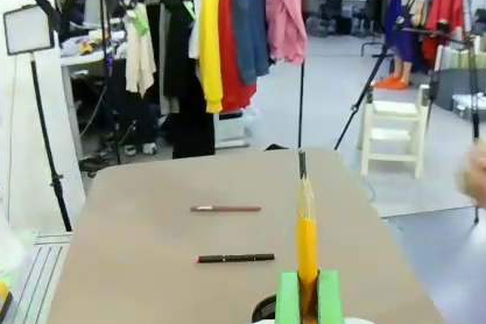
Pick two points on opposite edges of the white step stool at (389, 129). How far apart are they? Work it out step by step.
Real size ≈ 44.6 cm
Edges: (362, 127), (426, 132)
Size in pixels = √((426 - 362)² + (132 - 127)²) = 64 px
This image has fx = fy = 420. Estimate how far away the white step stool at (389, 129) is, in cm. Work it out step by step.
Depth = focal length × real size / size in pixels = 420 × 44.6 / 64 = 292.7 cm
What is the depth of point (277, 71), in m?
4.966
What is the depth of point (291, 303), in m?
0.146
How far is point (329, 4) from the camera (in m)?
5.721
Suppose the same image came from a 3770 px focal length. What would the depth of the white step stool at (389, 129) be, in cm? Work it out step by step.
Depth = focal length × real size / size in pixels = 3770 × 44.6 / 64 = 2627.2 cm
